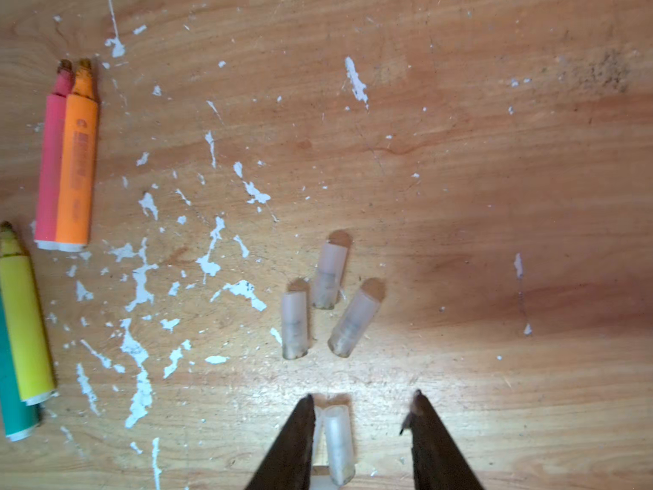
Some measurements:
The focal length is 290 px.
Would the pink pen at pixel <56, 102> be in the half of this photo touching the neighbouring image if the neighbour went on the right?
No
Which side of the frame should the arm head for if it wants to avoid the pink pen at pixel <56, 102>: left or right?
Right
